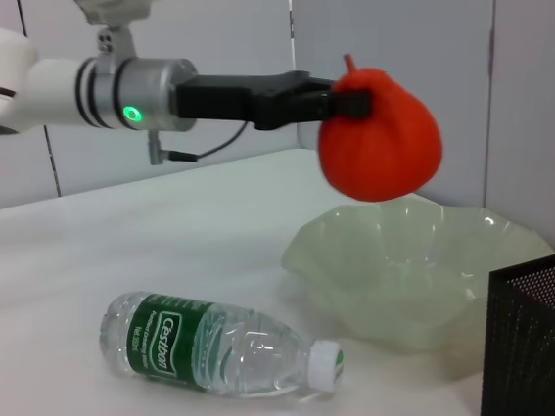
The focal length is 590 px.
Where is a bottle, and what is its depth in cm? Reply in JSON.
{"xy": [218, 357], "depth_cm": 40.5}
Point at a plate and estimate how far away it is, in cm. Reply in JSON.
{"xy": [405, 279], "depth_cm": 56.2}
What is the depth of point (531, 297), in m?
0.32
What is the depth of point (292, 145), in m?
1.02
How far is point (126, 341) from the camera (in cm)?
42.7
